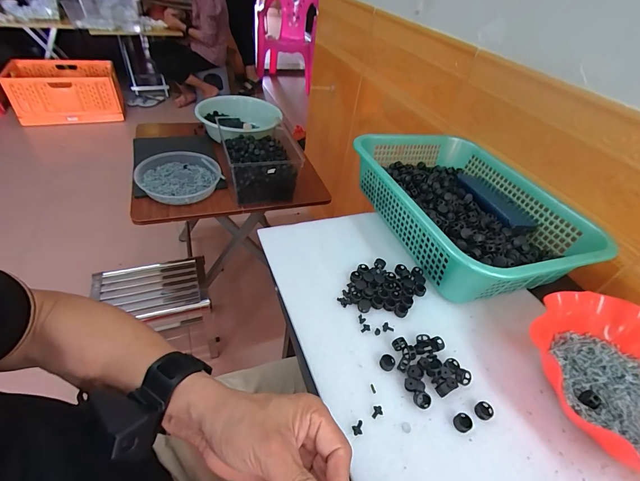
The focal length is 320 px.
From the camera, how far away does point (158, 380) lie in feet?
0.913

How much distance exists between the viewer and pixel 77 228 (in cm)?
176.0

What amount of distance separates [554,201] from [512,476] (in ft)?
1.484

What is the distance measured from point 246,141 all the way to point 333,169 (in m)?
0.616

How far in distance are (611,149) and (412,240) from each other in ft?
1.084

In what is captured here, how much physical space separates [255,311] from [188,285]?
1.143ft

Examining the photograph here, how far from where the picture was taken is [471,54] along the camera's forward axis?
2.251 ft

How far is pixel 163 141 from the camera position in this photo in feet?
3.801

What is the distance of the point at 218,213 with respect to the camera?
35.64 inches

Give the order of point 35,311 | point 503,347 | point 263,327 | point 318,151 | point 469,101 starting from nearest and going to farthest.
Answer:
point 35,311 < point 503,347 < point 469,101 < point 263,327 < point 318,151

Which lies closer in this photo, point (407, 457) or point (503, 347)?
point (407, 457)

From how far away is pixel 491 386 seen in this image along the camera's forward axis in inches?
15.02

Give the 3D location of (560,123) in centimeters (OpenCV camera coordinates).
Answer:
(41.6, -20.3, 55.0)

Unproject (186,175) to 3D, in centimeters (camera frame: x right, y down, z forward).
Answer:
(-41.8, -20.5, 99.7)

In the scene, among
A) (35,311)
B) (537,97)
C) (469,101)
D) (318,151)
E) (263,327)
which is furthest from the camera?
(318,151)

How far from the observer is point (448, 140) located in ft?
2.308

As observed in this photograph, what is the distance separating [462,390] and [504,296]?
0.199 meters

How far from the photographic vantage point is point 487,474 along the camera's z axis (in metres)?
0.311

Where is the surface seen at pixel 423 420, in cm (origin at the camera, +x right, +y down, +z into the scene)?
(11.1, 19.3, 34.1)

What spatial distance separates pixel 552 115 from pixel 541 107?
0.096ft

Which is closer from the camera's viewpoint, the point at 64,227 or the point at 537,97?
the point at 537,97

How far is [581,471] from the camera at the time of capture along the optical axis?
324 mm
